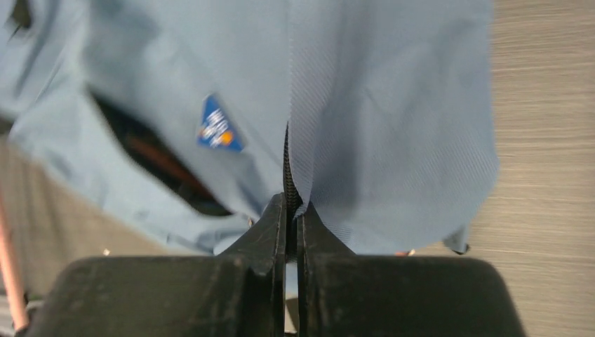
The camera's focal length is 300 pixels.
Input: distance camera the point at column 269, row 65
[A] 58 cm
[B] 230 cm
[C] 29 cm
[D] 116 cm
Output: C
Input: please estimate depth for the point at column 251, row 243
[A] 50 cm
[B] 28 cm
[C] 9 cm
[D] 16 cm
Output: C
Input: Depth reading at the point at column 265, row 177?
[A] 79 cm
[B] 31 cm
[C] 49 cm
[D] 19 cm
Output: B
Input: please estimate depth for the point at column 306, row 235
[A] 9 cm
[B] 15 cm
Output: A
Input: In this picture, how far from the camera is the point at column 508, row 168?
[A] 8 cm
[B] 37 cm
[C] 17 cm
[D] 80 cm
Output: B
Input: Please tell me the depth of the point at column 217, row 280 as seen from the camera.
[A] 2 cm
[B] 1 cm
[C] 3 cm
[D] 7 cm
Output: C
